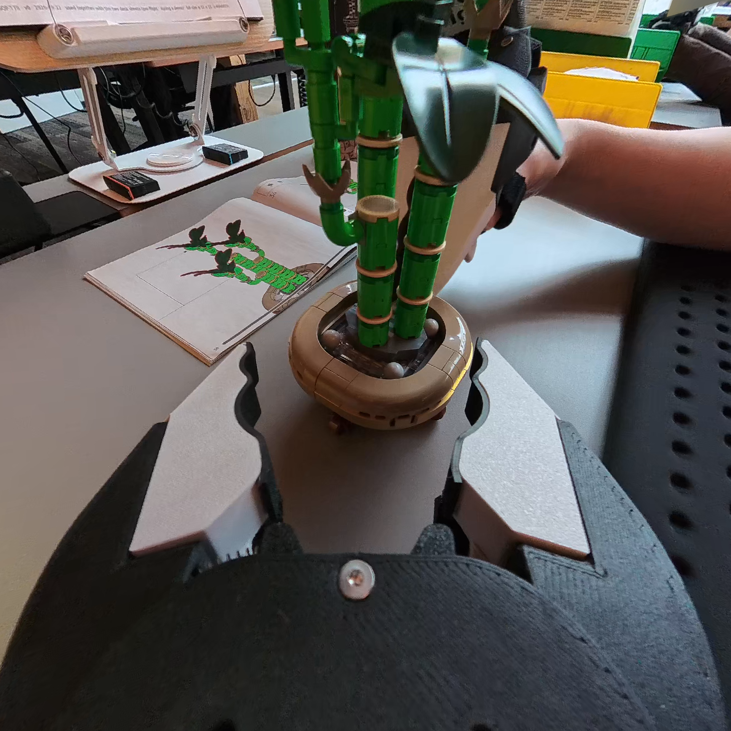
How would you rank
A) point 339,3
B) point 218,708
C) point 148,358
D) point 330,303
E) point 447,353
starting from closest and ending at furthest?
point 218,708 → point 447,353 → point 330,303 → point 148,358 → point 339,3

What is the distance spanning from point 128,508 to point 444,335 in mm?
149

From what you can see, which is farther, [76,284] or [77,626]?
[76,284]

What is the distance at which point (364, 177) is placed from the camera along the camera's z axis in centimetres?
10.8

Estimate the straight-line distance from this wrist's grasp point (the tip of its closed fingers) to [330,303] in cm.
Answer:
4.2

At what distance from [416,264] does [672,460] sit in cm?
16.9

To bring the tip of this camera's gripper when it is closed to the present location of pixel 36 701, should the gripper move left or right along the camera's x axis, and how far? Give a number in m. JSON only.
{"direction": "left", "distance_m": 0.044}

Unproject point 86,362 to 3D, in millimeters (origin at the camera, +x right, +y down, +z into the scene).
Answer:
(-198, -2, 218)

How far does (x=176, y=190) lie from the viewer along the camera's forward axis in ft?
1.317

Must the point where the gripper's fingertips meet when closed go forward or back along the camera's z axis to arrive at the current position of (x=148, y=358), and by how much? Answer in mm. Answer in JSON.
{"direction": "forward", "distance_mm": 69}

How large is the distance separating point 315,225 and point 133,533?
1.114 ft

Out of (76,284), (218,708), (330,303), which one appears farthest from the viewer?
(76,284)

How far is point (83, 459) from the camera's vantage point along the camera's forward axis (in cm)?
17.4

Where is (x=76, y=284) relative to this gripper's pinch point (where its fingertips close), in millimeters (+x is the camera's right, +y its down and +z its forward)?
(-257, -58, 120)

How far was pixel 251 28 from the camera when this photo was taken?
37.7 cm

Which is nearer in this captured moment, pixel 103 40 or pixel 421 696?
pixel 421 696

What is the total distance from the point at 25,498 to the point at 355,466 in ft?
0.570

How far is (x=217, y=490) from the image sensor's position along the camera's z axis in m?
0.069

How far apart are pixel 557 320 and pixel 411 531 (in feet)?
0.689

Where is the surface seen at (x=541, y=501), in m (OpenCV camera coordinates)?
(0.038, 0.029, 0.065)

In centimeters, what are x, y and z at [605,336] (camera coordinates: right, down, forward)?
(19.2, -2.3, 24.6)

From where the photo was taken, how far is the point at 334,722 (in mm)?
37

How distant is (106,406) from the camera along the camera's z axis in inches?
7.73

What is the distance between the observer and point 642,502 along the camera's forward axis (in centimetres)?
14.8

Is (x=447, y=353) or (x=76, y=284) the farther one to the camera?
(x=76, y=284)

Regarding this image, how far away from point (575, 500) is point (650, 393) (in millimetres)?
179

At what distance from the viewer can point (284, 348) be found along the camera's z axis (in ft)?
0.759
